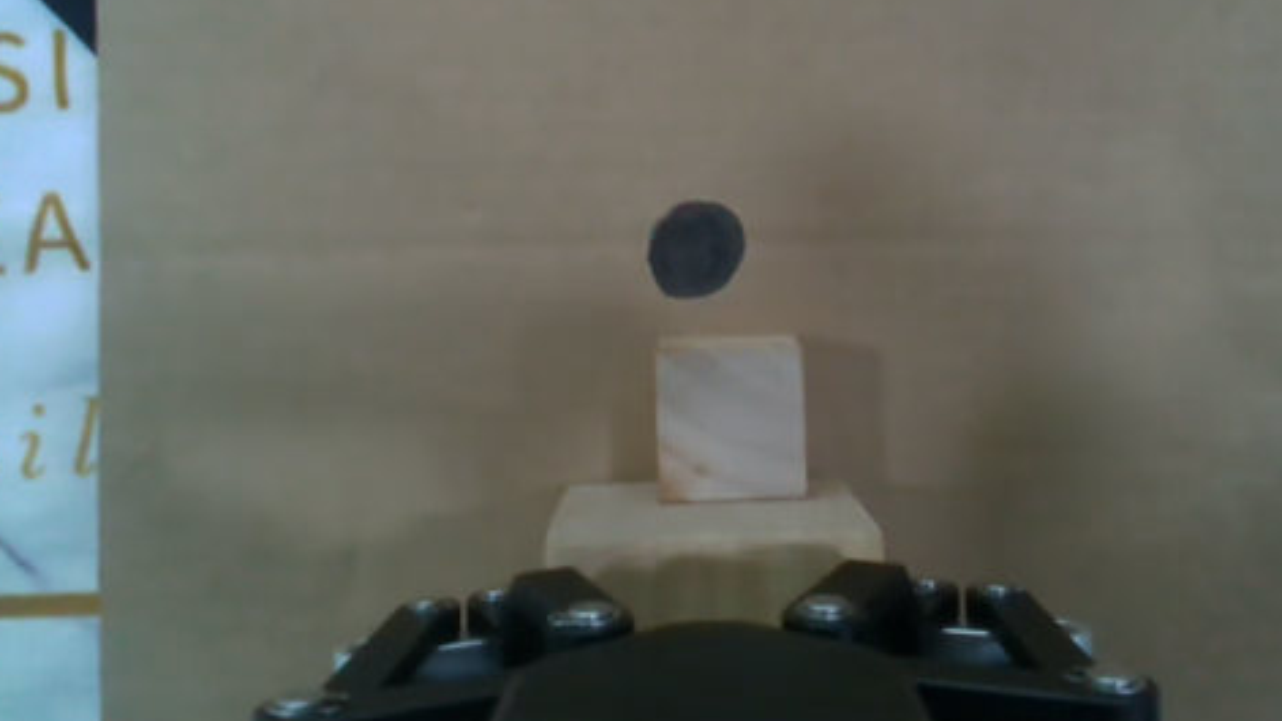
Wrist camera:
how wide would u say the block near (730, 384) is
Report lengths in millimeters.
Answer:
About 24 millimeters.
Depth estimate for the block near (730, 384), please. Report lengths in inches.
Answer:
About 7.9 inches.
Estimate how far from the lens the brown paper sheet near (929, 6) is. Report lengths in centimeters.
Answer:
About 28.0 centimeters.
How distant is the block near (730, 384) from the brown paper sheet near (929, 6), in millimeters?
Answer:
About 119 millimeters.
